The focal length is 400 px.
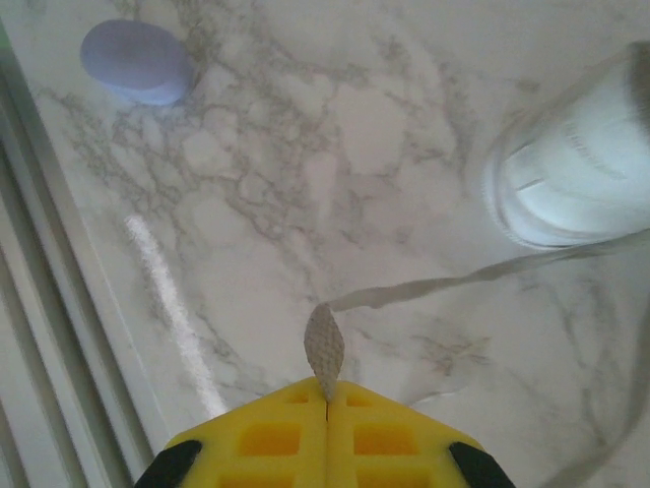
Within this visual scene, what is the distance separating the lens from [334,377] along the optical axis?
0.272ft

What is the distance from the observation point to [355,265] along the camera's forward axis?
0.226 m

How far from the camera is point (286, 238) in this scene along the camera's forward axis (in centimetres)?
23.0

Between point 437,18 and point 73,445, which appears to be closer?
point 73,445

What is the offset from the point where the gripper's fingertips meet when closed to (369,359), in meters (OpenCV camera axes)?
(0.024, 0.025, 0.126)

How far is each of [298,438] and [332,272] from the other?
160 mm

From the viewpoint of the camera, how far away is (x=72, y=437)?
8.62 inches

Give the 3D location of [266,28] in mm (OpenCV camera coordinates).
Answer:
(-36, -136, 248)

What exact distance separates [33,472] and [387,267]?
22.6cm

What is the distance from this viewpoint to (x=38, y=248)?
0.235 meters

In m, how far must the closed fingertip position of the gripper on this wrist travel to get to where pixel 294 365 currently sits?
0.131

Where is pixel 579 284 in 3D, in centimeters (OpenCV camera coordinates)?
(14.2, 2.0, 22.0)

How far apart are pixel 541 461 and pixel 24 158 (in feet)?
1.129

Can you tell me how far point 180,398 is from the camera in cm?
22.0

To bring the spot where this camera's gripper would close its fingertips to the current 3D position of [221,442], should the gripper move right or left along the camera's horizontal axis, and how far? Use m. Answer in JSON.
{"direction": "left", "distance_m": 0.017}

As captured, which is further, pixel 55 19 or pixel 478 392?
pixel 55 19

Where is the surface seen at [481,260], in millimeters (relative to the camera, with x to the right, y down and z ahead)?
(88, 8, 224)

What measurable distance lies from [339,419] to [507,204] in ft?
0.536

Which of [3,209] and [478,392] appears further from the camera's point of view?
[3,209]

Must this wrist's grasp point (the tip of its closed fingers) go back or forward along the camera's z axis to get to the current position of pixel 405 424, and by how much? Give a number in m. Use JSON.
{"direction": "back", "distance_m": 0.023}

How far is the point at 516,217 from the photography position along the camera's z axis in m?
0.198

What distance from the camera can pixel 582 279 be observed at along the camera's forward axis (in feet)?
0.724

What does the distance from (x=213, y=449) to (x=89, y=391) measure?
203 mm

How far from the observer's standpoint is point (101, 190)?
0.238m
